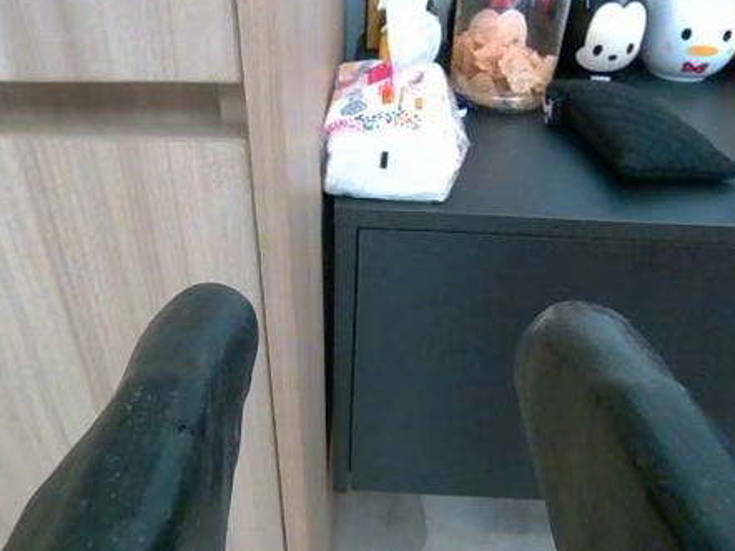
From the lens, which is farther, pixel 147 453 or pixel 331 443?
pixel 331 443

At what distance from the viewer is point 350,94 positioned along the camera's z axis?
1.694ft

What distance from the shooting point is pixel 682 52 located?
73.6 centimetres

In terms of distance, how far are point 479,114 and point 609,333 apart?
60.7 cm

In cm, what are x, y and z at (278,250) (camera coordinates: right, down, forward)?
(-4.6, -1.2, 34.2)

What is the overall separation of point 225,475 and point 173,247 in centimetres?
26.4

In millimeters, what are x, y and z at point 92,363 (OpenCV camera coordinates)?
(-161, 52, 382)

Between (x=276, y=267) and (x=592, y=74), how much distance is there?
542mm

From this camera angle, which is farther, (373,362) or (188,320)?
(373,362)

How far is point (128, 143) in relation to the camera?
0.30 meters

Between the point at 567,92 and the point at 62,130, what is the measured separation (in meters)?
0.49

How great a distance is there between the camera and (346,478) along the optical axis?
0.69 m

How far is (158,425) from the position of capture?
0.07 metres

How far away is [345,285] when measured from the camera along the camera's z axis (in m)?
0.55

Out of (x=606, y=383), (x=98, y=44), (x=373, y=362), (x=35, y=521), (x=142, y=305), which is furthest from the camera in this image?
(x=373, y=362)

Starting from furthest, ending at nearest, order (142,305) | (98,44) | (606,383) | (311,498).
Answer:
1. (311,498)
2. (142,305)
3. (98,44)
4. (606,383)

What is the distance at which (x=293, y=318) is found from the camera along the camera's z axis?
14.78 inches

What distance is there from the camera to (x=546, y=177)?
560mm

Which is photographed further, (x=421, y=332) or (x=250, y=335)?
(x=421, y=332)

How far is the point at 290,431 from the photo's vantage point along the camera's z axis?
42.2 centimetres

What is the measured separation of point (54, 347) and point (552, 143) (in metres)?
0.45

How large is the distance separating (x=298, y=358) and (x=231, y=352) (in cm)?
31.6

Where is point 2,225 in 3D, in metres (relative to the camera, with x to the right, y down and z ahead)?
(-0.182, -0.025, 0.328)
